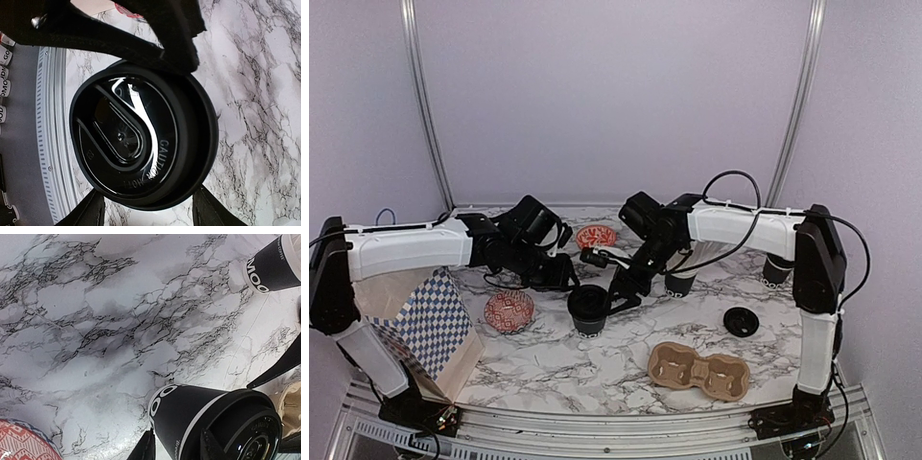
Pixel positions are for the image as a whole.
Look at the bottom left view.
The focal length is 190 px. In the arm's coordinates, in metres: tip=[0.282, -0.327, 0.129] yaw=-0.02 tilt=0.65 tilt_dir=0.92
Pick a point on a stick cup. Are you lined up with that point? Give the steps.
Stick cup: at (276, 263)
Where the gripper would land if lowered straight down: (135, 397)
Error right in the picture ~ 0.167 m
Error up in the picture ~ 0.165 m
Picture right, in the arm's axes = (cos(yaw), sin(yaw)) = (cos(-0.02), sin(-0.02)) = (1.000, -0.020)
Picture up, in the arm's axes = (-sin(yaw), cos(yaw)) = (0.020, 1.000)
Move = error right * picture right + error up * picture up = 0.167 * (1.000, -0.020) + 0.165 * (0.020, 1.000) = (0.170, 0.162) m
Goal = tip + move = (0.282, -0.327) + (0.170, 0.162) = (0.452, -0.165) m
Length of the move = sqrt(0.170**2 + 0.162**2) = 0.235 m
Lined up (within 0.02 m)? 0.235 >= 0.02, so no
